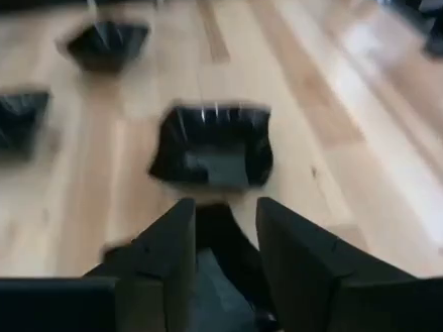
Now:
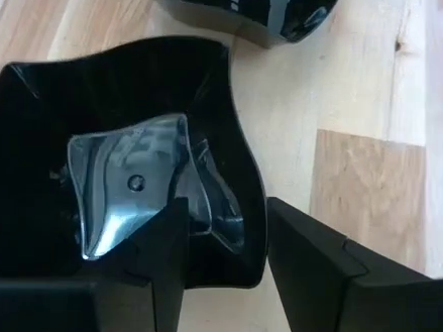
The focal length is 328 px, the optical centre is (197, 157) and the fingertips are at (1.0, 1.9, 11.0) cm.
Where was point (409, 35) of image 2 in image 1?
[317, 164]
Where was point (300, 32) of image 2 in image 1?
[261, 179]
